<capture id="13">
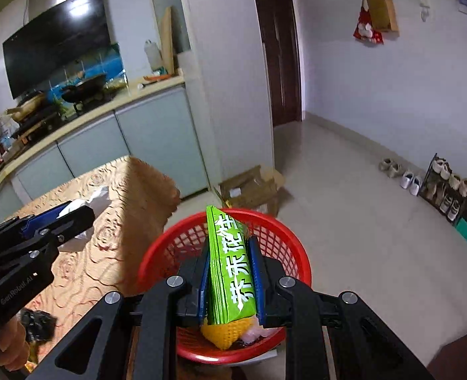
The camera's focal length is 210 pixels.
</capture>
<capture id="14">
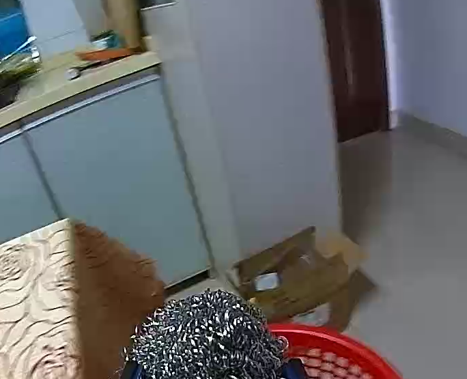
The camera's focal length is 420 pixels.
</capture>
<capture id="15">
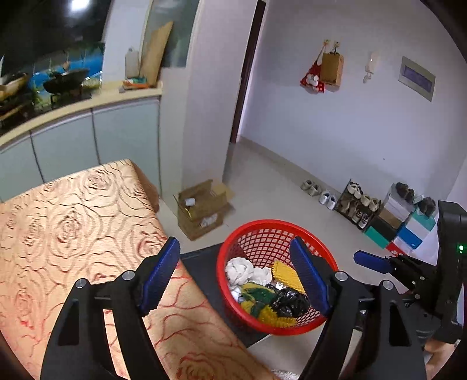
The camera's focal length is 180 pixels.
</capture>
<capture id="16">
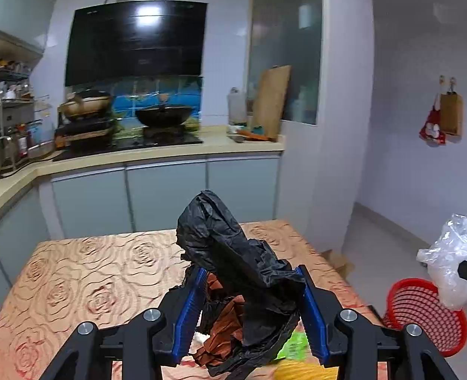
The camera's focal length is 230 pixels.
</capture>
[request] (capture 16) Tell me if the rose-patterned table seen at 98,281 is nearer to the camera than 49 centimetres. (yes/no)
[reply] Yes.
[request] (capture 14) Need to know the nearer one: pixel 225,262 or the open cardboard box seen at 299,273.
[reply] The open cardboard box seen at 299,273.
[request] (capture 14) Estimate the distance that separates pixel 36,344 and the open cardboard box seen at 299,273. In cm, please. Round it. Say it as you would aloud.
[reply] Seventy-seven centimetres.
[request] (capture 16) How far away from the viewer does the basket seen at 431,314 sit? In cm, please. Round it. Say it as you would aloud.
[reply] Thirty-one centimetres.
